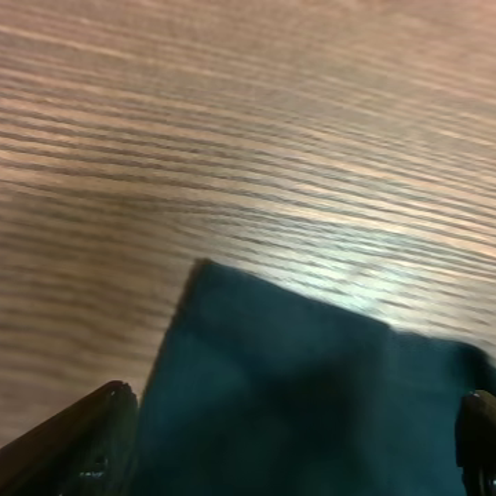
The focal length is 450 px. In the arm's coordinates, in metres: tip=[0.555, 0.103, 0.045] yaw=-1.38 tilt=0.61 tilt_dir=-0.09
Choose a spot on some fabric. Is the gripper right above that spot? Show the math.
Fabric: pixel (301, 404)
Spot straight below the gripper: (267, 373)
Offset right in the image ≈ 0.010 m
Offset up in the image ≈ -0.009 m
Image right, in the arm's axes = (cos(yaw), sin(yaw)) = (cos(-1.38), sin(-1.38)) = (0.190, -0.982)
Image up, in the arm's axes = (-sin(yaw), cos(yaw)) = (0.982, 0.190)
Move = offset right × image right + offset up × image up = 0.010 × (0.190, -0.982) + (-0.009) × (0.982, 0.190) = (-0.007, -0.012) m
Target = tip + move = (0.555, 0.103) + (-0.007, -0.012) = (0.548, 0.091) m
Length of the move = √((-0.007)² + (-0.012)²) = 0.014 m
Lined up (within 0.02 m)? 0.014 < 0.02, so yes
